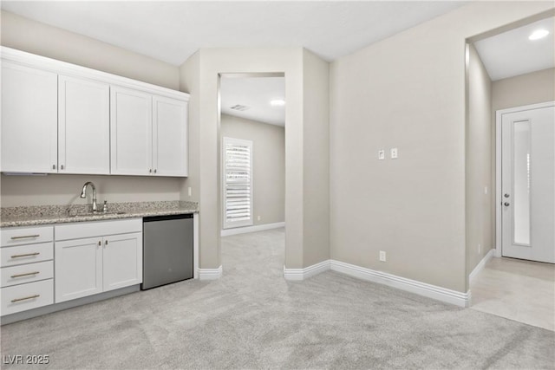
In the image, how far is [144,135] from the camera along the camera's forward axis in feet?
10.7

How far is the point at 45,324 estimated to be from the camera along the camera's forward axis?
7.46 feet

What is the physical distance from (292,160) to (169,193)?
1795 millimetres

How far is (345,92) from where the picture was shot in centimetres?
357

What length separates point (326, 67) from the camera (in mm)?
3729

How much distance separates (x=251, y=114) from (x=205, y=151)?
3.18 m

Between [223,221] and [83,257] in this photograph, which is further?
[223,221]

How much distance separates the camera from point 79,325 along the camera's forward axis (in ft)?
7.40

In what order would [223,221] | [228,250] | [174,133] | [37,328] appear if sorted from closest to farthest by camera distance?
[37,328] < [174,133] < [228,250] < [223,221]

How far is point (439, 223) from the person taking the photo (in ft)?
9.10

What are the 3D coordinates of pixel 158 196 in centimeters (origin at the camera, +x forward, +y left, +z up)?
(368, 162, -15)

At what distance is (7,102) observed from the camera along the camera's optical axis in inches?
95.7

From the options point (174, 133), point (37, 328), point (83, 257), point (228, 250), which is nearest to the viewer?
point (37, 328)

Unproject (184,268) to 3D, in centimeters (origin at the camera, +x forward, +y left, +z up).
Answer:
(328, 113, -101)

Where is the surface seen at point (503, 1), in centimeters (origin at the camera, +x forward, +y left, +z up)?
(235, -197, 160)

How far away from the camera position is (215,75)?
3363 millimetres

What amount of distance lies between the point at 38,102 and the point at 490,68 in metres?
5.58

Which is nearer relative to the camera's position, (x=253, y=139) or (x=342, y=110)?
(x=342, y=110)

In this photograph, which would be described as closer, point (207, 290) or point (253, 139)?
point (207, 290)

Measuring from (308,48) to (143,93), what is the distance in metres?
2.08

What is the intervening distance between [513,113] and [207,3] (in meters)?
4.62

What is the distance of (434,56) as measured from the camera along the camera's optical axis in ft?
9.14

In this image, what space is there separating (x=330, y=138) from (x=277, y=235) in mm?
3272
